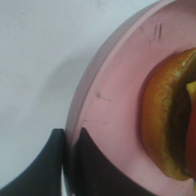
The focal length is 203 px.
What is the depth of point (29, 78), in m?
0.257
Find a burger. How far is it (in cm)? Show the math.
Position in the image: (166, 118)
Edge pixels: (169, 57), (169, 177)
Span in pixels = 177 - 57 = 120 px
True span ~ 8.0 cm
Distance from the camera = focal length * true span / span in pixels = 203 * 8.0 / 120 = 13.5 cm
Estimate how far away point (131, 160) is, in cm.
14.1
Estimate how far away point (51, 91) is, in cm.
27.6
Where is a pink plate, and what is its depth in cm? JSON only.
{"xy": [109, 106], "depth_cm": 12.7}
